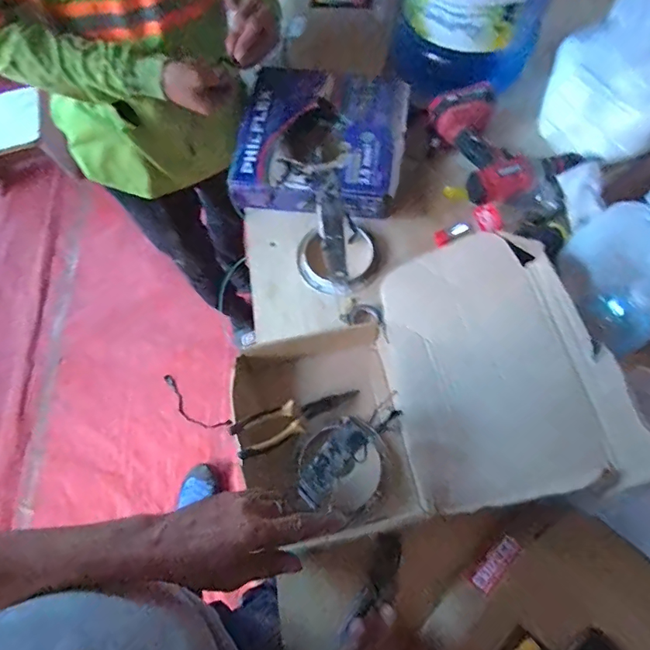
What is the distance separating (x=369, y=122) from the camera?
2.596 ft

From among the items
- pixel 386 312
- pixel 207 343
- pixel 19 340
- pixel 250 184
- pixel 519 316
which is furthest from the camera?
pixel 19 340

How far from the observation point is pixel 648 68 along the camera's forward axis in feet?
2.28

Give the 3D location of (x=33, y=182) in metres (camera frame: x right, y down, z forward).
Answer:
(-1.242, -0.607, 1.927)

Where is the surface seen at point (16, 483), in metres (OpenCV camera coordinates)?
(-1.005, 0.517, 1.473)

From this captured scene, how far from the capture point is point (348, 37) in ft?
3.02

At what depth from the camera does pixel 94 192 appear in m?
1.88

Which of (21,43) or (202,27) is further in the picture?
(202,27)

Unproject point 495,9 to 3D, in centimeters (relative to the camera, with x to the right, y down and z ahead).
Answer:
(27.5, -51.0, 73.1)

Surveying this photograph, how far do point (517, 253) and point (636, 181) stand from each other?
1.281 ft

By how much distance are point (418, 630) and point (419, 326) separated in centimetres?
38.3

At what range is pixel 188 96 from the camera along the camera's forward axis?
2.208 ft

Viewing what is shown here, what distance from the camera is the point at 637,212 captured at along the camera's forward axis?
0.66 metres

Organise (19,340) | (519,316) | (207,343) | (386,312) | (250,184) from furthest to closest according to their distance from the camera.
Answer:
1. (19,340)
2. (207,343)
3. (250,184)
4. (386,312)
5. (519,316)

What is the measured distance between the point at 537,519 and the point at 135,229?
1.73 m

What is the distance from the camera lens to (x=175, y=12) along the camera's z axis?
69.0 cm

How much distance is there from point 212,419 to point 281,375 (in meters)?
0.93

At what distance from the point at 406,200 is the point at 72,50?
54.9 centimetres

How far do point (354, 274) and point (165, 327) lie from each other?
1116 millimetres

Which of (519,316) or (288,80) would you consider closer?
(519,316)

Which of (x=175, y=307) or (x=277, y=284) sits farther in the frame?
(x=175, y=307)

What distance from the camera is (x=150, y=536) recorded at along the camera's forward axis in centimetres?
40.8

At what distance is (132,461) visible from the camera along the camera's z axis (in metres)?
1.50
